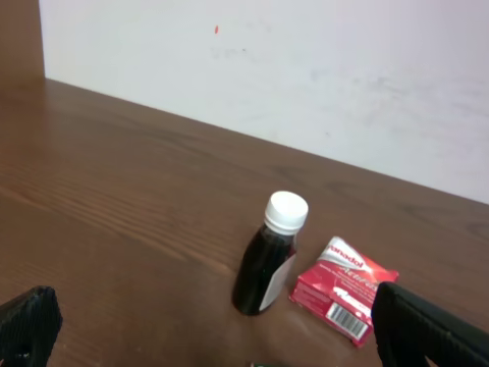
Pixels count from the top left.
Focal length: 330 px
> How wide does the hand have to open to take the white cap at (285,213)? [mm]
roughly 29mm
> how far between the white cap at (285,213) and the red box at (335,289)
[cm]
roughly 10.1cm
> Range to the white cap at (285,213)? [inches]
roughly 9.4in
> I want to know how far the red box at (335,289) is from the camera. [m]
roughly 0.287m
